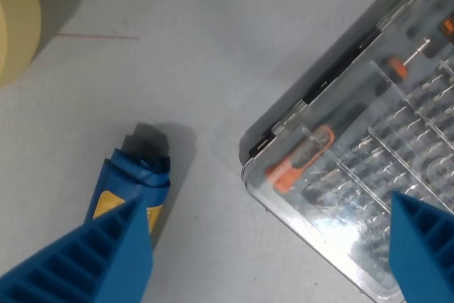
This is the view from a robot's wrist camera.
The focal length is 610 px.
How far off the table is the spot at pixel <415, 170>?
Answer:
Its height is 0.018m.
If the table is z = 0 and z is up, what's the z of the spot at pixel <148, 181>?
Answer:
It's 0.029m up.
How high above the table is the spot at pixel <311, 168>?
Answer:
It's 0.018m up.
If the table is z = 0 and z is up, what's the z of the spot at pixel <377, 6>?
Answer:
Its height is 0.000m.
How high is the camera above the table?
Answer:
It's 0.339m up.
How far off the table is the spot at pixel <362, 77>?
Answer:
Its height is 0.016m.
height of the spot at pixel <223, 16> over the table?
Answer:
It's 0.000m up.
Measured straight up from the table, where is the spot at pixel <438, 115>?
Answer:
It's 0.017m up.
